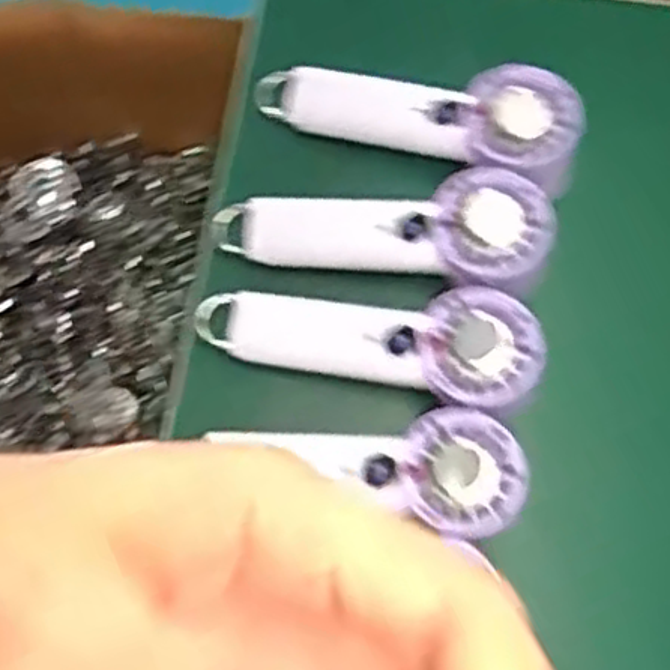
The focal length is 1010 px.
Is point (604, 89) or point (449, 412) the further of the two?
point (604, 89)

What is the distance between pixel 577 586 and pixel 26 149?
0.884 meters

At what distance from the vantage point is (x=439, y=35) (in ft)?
2.358

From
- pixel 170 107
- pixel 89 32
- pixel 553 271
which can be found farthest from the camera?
pixel 170 107

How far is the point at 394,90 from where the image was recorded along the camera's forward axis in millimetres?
633

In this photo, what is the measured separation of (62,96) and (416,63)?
636 mm

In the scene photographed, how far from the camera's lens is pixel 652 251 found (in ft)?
2.593

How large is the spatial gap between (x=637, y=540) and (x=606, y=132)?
1.106ft

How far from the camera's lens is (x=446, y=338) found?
57.0cm

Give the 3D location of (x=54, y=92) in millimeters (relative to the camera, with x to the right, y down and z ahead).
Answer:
(-341, -295, 1213)

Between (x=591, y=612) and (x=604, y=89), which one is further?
(x=591, y=612)

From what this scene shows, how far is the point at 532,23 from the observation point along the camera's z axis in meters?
0.706

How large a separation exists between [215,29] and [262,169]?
20.48 inches

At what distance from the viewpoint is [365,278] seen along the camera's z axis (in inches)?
24.32

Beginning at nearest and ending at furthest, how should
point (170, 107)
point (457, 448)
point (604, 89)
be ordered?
point (457, 448) < point (604, 89) < point (170, 107)

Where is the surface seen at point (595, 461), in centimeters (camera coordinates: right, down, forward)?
(21.8, 10.6, 86.2)

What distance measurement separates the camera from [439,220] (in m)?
0.592

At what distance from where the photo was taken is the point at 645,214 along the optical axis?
2.538 feet

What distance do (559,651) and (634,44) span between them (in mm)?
483

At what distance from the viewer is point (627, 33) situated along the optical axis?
69.6cm

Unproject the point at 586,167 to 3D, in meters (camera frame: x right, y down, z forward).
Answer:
(0.190, -0.127, 0.766)

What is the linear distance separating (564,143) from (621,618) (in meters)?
0.438

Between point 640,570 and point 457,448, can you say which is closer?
point 457,448
